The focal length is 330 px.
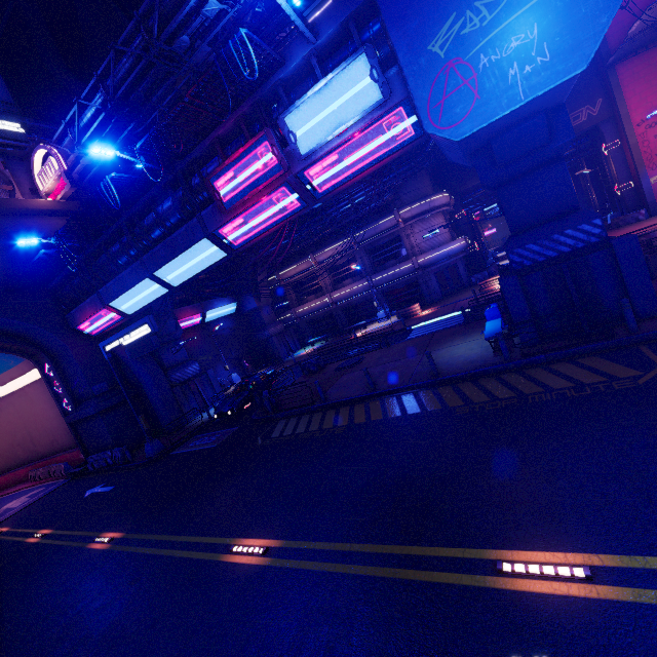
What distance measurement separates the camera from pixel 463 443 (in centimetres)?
854

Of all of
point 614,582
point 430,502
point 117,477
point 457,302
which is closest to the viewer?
point 614,582

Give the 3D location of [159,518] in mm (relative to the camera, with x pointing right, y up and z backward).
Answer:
(-5940, -6698, -11555)

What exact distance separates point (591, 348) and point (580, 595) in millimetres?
8330

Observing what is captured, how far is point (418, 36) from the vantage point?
9328 mm

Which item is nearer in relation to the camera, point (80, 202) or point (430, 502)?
point (430, 502)

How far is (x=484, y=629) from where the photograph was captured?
4.41 meters

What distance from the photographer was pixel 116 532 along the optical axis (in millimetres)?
11945

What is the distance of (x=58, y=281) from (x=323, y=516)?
2333cm

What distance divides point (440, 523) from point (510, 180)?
1161 cm

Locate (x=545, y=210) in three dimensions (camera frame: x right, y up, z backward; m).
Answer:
(7.76, 4.20, -11.73)

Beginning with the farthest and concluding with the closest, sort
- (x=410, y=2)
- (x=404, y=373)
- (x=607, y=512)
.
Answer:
(x=404, y=373) → (x=410, y=2) → (x=607, y=512)

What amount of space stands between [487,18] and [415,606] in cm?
1317

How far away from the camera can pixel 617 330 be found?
10.7 meters

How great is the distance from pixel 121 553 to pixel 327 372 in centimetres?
1375

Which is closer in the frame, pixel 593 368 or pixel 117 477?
pixel 593 368

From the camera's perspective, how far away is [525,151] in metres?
11.3

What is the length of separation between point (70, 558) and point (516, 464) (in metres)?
14.6

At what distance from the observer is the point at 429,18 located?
9.11m

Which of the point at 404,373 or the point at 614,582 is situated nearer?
the point at 614,582

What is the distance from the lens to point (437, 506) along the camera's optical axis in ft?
22.5

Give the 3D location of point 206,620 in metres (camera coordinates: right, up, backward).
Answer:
(-2.39, -5.74, -6.45)

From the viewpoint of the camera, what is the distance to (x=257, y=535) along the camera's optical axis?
840 cm
